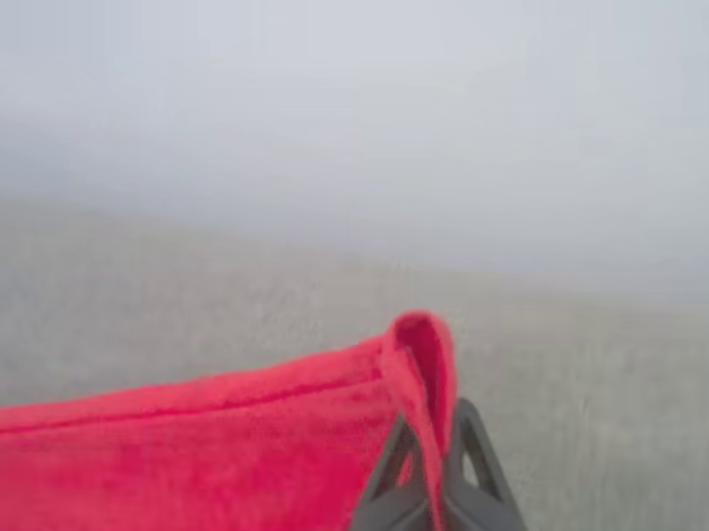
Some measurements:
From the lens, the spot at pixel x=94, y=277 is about 283 mm away.
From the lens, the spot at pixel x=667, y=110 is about 268 mm away.
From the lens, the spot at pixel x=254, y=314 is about 251 mm away.
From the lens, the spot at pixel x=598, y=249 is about 355 mm away.
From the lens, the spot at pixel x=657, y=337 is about 208 mm away.
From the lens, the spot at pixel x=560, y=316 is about 222 mm away.
